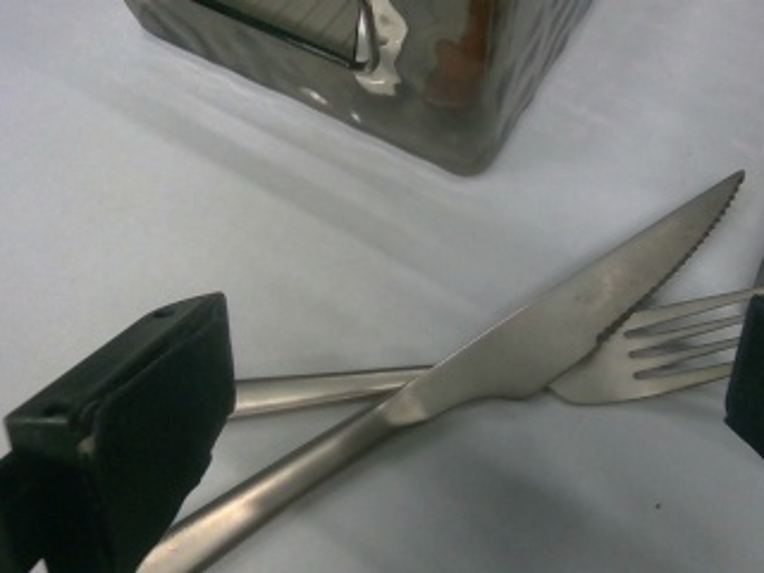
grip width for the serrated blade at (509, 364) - 18 millimeters.
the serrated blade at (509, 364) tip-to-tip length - 99 millimeters.
